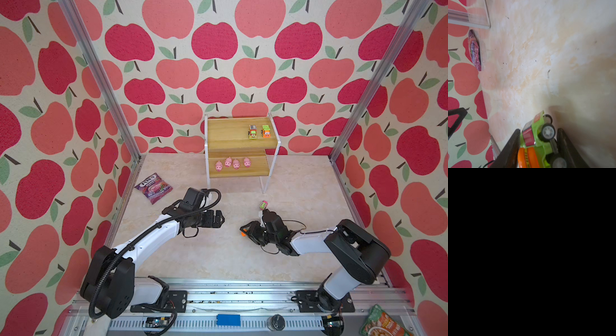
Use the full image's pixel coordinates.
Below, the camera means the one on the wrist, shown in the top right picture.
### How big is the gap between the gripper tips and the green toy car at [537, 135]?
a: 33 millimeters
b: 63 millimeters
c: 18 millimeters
c

